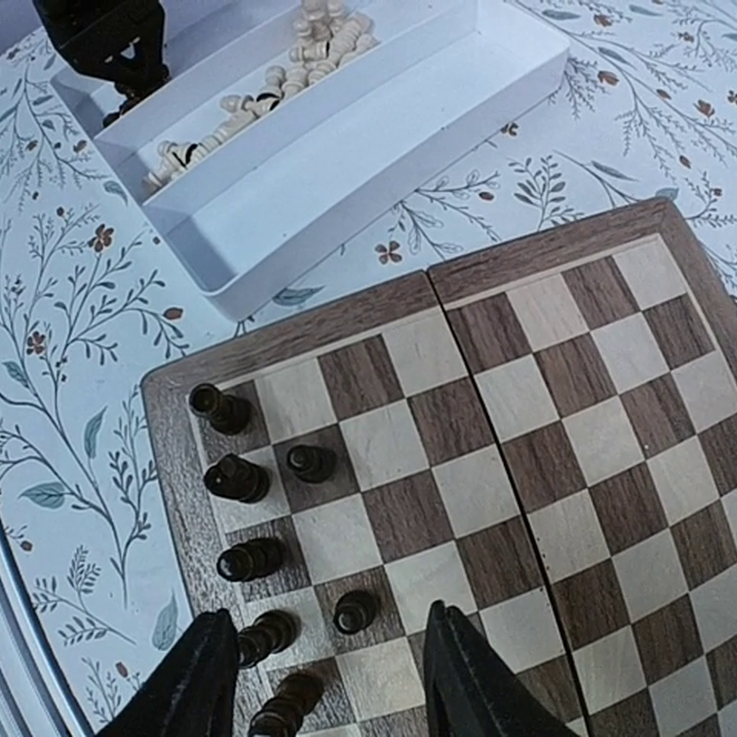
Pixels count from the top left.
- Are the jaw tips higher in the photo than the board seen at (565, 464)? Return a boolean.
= False
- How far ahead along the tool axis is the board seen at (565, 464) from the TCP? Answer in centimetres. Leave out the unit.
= 9.5
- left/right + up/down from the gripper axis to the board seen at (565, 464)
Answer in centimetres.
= 9.8 right / 3.2 down
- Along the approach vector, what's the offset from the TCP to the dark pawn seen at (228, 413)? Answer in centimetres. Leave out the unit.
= 11.8
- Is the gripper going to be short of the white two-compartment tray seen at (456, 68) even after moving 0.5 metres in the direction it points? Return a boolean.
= False
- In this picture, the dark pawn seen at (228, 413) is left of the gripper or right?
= left
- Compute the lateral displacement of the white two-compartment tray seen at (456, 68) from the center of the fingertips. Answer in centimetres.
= 8.9 right
